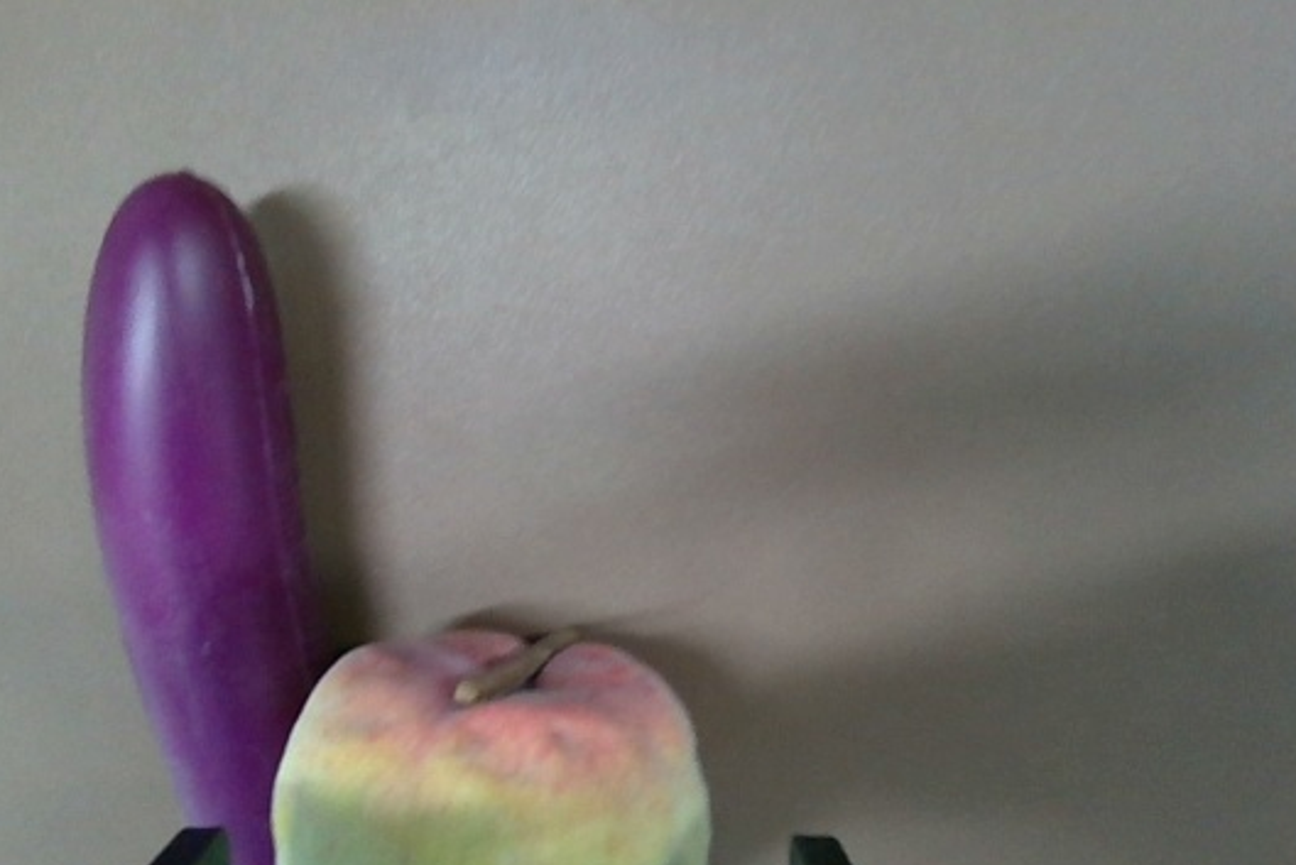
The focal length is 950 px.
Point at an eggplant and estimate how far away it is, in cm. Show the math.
Position in the image: (189, 432)
Edges: (135, 673), (326, 629)
Size in the image = sqrt((326 - 135)^2 + (673 - 629)^2) = 196 px
Actual size ≈ 3.8 cm
Depth = focal length * actual size / size in the image = 950 * 3.8 / 196 = 18.4 cm
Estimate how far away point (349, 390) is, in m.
0.205
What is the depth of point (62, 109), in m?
0.205
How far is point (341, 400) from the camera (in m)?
0.206
